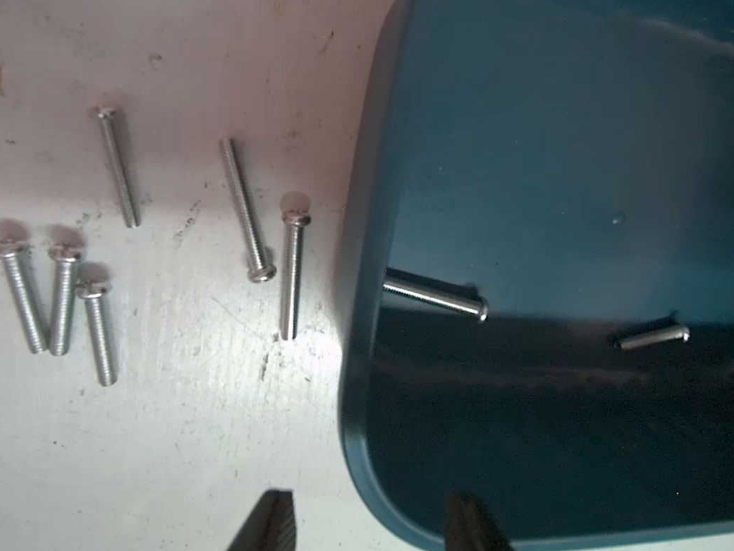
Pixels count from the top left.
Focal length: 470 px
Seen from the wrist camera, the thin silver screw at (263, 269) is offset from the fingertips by 0.034 m to the left.
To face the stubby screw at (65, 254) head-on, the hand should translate 0.086 m to the left and 0.026 m up.
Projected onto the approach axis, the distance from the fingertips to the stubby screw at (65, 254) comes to 0.059 m.
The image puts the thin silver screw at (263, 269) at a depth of 0.157 m.
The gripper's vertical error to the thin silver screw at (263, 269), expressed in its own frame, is 0.012 m up.
